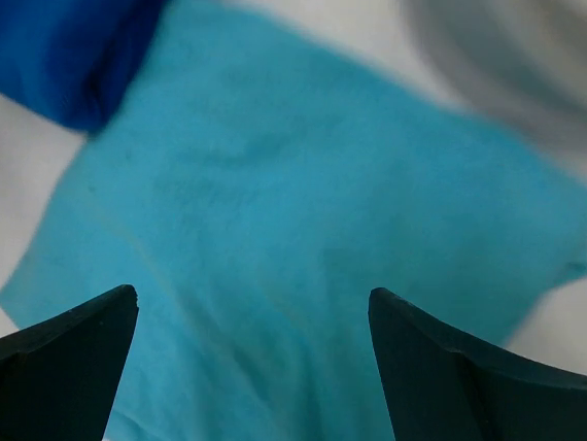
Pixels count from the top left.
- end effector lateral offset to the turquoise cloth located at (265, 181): right: 0.5 cm
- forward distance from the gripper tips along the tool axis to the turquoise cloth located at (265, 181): 4.6 cm
